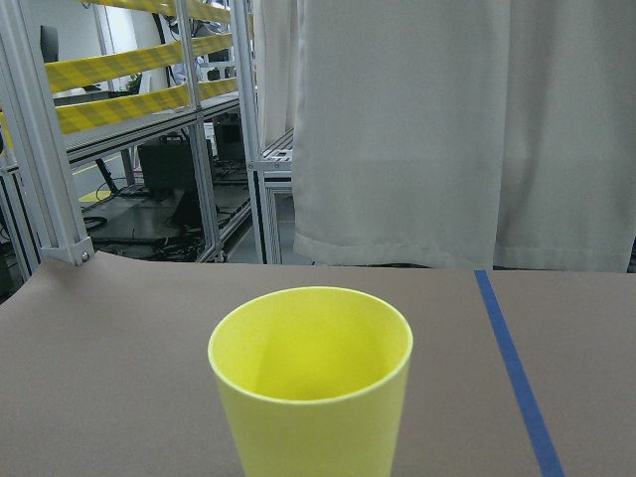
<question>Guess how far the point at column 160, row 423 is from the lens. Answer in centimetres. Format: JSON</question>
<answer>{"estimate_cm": 27.5}</answer>
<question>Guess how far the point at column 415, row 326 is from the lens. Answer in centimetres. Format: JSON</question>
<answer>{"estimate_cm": 35.1}</answer>
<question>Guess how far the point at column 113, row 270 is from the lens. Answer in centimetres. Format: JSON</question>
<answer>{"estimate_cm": 47.5}</answer>
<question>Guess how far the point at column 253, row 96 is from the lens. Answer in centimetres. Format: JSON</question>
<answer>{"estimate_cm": 97.1}</answer>
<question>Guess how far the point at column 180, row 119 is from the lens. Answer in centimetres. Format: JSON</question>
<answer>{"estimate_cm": 194.7}</answer>
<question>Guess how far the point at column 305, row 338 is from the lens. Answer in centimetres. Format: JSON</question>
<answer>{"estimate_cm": 21.5}</answer>
